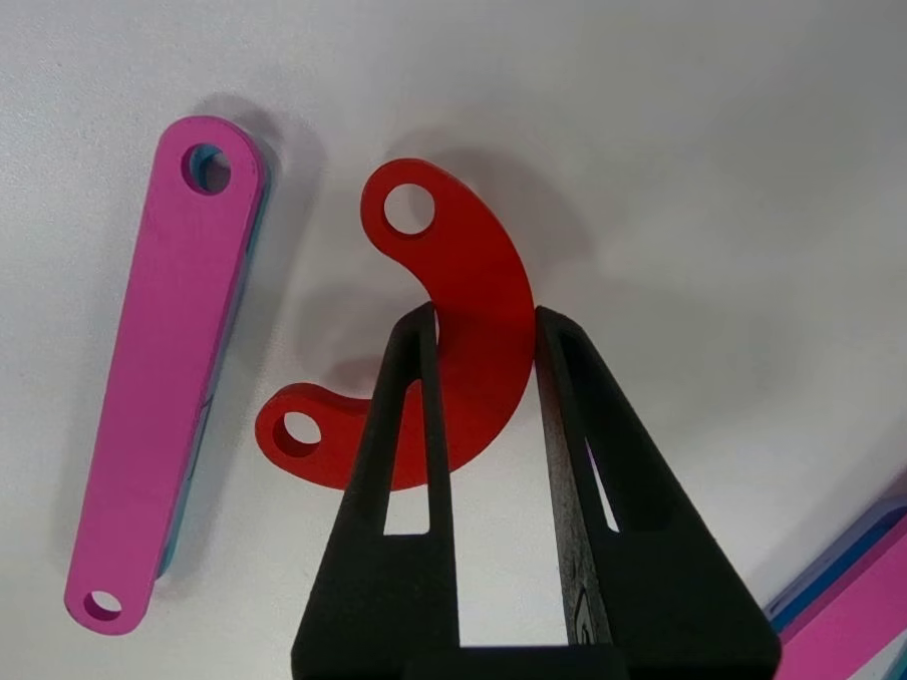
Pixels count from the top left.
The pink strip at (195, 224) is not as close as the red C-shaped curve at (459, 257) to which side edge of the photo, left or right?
right
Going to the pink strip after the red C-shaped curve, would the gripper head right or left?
left
